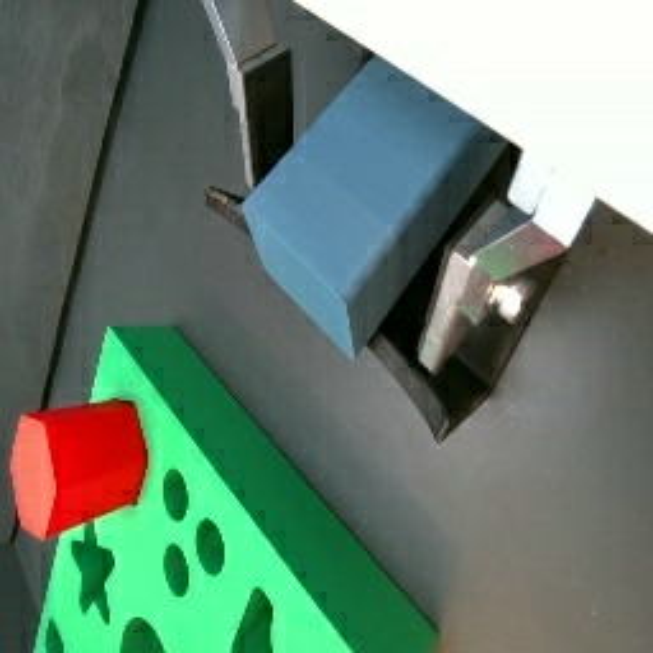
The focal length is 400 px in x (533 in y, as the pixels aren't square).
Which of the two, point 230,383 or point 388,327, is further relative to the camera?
point 230,383

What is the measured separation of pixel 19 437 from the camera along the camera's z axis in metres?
0.213

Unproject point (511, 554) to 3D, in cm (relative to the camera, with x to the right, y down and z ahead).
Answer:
(8.6, 7.5, 17.6)

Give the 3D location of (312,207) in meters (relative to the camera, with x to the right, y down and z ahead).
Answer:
(-0.002, -0.030, 0.131)

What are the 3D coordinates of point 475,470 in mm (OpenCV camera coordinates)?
(72, 49, 184)

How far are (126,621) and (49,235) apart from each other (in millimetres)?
252

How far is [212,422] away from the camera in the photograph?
23.3cm

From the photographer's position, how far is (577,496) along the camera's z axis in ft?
0.532

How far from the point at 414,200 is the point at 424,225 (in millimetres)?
11

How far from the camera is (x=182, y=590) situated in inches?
8.93

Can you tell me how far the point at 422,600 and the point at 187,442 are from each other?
0.446 feet

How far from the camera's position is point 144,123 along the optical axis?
315 mm

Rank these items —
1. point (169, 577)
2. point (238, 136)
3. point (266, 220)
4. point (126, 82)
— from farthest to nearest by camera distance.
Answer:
1. point (126, 82)
2. point (238, 136)
3. point (169, 577)
4. point (266, 220)

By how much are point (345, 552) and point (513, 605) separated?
0.258 feet

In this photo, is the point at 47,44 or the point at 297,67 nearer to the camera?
the point at 297,67

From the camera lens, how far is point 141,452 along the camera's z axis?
0.233m

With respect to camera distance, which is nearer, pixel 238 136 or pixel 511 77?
pixel 511 77

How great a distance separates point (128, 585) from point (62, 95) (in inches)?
11.14

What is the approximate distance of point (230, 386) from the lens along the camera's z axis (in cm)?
26.7

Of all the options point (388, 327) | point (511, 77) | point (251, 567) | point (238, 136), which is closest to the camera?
point (511, 77)

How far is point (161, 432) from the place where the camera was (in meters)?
0.228

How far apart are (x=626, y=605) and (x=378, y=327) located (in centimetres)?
12.7

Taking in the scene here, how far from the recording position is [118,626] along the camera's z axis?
254mm
